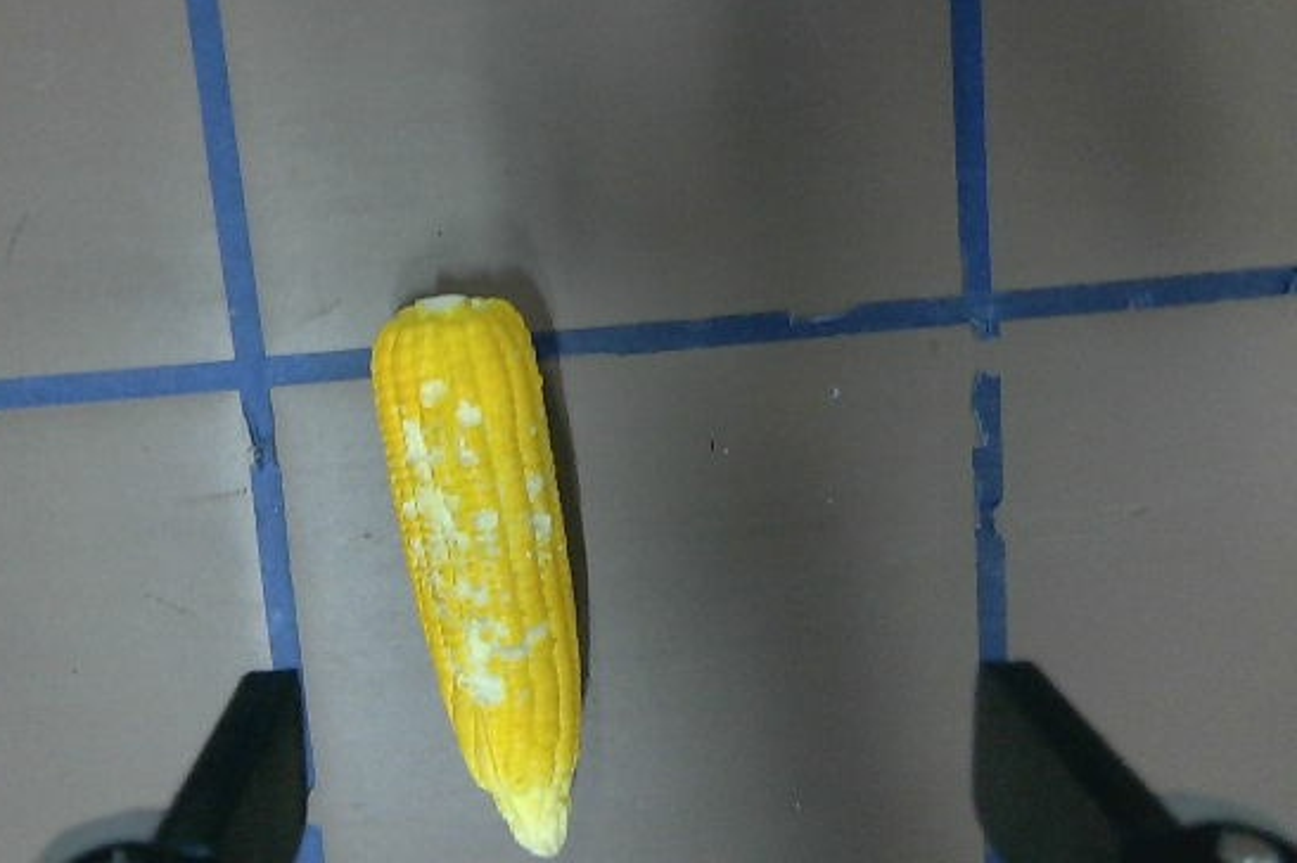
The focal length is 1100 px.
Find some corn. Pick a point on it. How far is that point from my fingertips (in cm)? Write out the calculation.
Where the fingertips would meet: pixel (630, 692), depth ≈ 16.0 cm
Corn: pixel (456, 366), depth ≈ 31.5 cm
Forward = object depth − fingertip depth = 31.5 − 16.0 = 15.5 cm
Right of the fingertips ≈ -3.8 cm
Down from the fingertips ≈ -3.8 cm
Distance = √(forward² + right² + down²) = √(15.5² + (-3.8)² + (-3.8)²) = 16.4 cm
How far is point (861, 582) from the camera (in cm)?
37.4
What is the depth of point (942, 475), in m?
0.369
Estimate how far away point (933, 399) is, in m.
0.365
